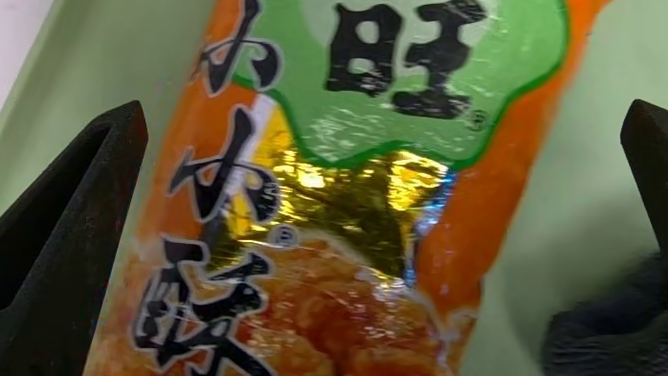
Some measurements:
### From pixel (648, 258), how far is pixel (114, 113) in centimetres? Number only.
13.7

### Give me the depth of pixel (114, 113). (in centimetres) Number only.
10.8

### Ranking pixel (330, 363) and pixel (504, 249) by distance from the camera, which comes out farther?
pixel (504, 249)

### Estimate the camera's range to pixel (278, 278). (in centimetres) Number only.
11.9

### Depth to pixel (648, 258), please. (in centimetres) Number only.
16.4

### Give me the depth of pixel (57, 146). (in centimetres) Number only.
17.4

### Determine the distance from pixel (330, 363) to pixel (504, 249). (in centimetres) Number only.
6.7

